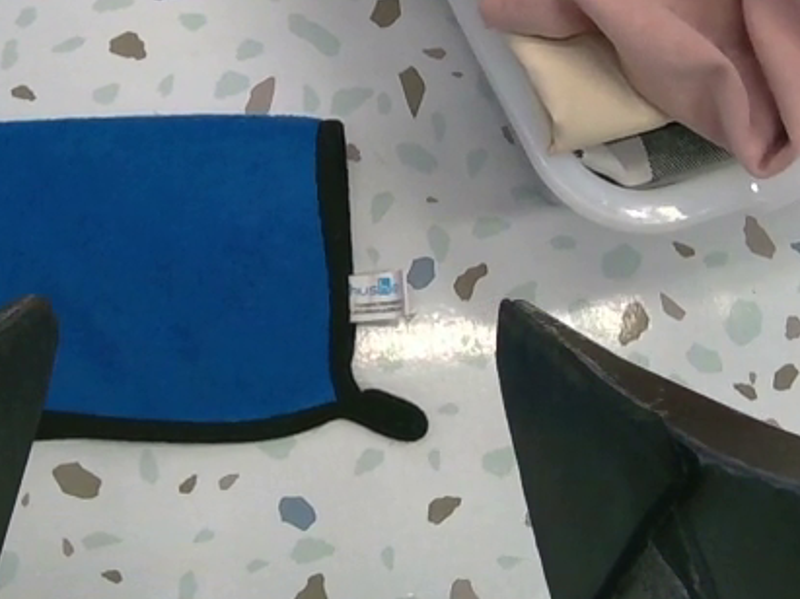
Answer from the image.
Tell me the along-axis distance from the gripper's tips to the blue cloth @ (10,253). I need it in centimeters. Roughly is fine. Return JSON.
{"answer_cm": 12}

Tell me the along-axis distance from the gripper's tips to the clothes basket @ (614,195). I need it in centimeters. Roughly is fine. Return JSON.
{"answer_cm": 8}

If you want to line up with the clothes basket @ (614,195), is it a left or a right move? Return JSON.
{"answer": "right"}

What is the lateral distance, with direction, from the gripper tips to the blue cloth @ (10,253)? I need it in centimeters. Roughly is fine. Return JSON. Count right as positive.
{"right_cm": -13}

